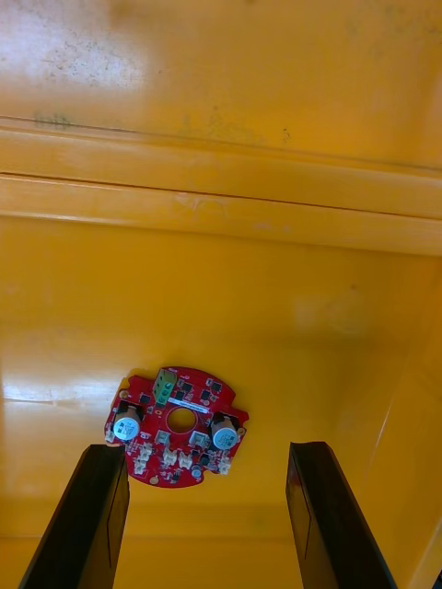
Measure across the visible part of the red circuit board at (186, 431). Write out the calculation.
Real size ≈ 9.0 cm
Opposite edges: (112, 405), (237, 449)
Size in pixels = √((237 − 112)² + (449 − 405)²) = 133 px
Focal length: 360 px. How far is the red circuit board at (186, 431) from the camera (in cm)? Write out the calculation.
Distance from the camera = focal length × real size / size in pixels = 360 × 9.0 / 133 = 24.4 cm
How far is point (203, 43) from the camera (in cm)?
17.2
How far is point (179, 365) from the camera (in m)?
0.236
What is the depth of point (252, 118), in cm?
18.5
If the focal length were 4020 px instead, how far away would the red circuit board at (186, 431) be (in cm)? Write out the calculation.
Distance from the camera = focal length × real size / size in pixels = 4020 × 9.0 / 133 = 272.0 cm
